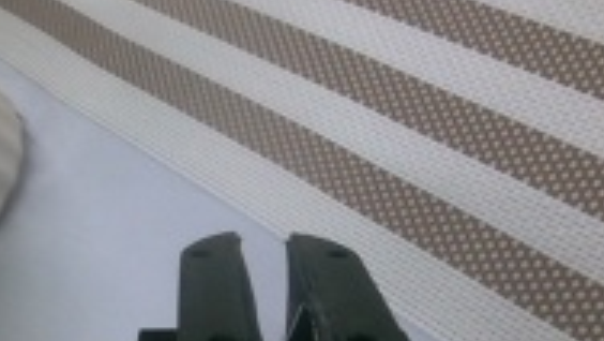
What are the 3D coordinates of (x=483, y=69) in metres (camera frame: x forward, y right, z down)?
(0.166, 0.040, -0.022)

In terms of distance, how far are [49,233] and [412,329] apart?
102 mm

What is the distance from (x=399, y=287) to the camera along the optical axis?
150 millimetres

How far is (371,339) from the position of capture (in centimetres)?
8.0

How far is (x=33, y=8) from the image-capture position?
226 mm

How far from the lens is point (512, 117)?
159 mm

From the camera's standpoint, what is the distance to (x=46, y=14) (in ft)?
0.731

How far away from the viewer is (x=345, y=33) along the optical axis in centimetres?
18.2

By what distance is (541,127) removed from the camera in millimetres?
156

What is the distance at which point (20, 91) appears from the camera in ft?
0.696

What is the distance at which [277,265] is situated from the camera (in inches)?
6.33

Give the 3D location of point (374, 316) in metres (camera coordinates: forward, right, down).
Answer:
(0.085, 0.008, 0.018)

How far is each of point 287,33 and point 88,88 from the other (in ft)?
0.203

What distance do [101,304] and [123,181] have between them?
0.034 m

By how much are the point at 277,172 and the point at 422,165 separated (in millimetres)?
34

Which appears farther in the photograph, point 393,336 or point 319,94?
point 319,94

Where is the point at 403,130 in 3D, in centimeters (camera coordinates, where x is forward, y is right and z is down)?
(16.6, 2.2, -0.9)

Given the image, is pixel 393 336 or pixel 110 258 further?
pixel 110 258

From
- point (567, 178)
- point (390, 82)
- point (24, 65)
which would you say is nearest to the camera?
point (567, 178)

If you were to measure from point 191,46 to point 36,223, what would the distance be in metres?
0.066

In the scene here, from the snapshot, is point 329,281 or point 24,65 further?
point 24,65

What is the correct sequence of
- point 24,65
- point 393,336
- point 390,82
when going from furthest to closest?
point 24,65, point 390,82, point 393,336
